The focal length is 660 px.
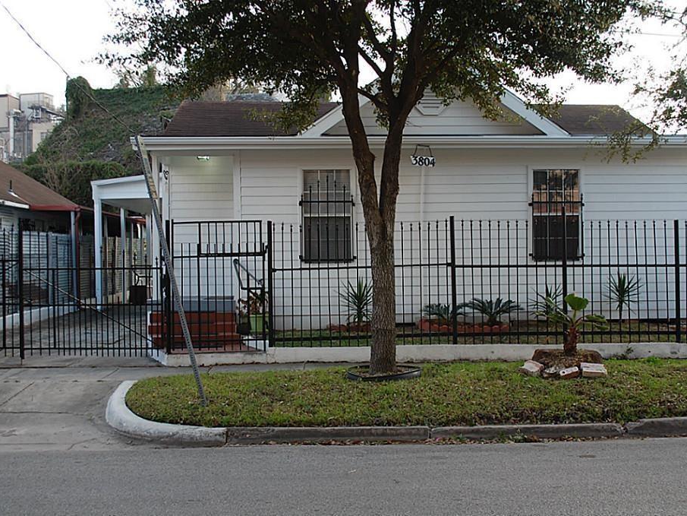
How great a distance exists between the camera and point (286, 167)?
12739mm

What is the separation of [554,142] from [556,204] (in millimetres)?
1208

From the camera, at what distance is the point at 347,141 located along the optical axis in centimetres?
1241

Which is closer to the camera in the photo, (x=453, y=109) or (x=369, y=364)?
(x=369, y=364)

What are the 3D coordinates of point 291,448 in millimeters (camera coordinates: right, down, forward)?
(-526, 1944, 6717)

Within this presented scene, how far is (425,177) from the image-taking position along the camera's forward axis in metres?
12.9

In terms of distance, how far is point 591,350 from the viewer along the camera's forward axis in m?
10.1

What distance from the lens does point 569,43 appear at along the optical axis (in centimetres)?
834

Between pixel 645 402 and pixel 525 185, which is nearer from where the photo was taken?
pixel 645 402

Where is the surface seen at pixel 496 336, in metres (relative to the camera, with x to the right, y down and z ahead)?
(2.61, 1.34, 11.22)

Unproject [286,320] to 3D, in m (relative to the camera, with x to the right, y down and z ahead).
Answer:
(-1.10, 1.20, 12.71)

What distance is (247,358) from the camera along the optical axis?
10.3 metres

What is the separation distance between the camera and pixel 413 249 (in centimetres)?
1294

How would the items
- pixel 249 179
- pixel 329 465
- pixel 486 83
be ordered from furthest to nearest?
pixel 249 179, pixel 486 83, pixel 329 465

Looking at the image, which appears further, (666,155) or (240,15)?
(666,155)

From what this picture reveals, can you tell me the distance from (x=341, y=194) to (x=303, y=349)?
374cm

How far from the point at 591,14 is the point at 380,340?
4.89 metres

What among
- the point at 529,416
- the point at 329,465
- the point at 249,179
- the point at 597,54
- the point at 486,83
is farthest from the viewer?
the point at 249,179

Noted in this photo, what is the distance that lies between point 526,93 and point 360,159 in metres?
3.57

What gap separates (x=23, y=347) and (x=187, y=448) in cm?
503

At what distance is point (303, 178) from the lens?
12869mm

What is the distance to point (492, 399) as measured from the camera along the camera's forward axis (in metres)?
7.58

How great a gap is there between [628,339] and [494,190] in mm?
3857
